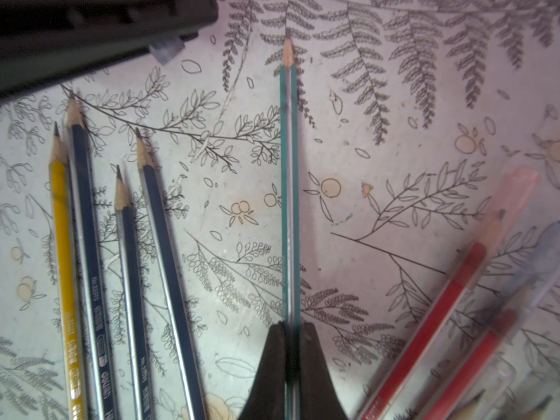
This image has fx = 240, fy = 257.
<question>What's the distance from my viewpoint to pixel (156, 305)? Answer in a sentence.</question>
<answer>In this image, the depth of pixel (156, 305) is roughly 12.2 cm.</answer>
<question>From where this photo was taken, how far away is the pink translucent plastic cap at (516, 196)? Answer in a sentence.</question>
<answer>The distance between the lens and the pink translucent plastic cap at (516, 196) is 9.0 cm.</answer>
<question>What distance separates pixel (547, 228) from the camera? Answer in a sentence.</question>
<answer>From the viewpoint of this photo, pixel (547, 228) is 8.8 cm away.</answer>
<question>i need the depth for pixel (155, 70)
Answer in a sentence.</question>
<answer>Seen from the camera, pixel (155, 70) lies at a depth of 11.5 cm.</answer>
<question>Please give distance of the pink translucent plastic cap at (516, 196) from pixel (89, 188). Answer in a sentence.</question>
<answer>The real-world distance between the pink translucent plastic cap at (516, 196) and pixel (89, 188) is approximately 19.3 cm.</answer>
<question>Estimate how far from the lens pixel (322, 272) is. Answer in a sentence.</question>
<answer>In this image, the depth of pixel (322, 272) is roughly 10.5 cm.</answer>
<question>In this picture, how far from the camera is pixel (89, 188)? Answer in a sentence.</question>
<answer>Seen from the camera, pixel (89, 188) lies at a depth of 12.3 cm.</answer>
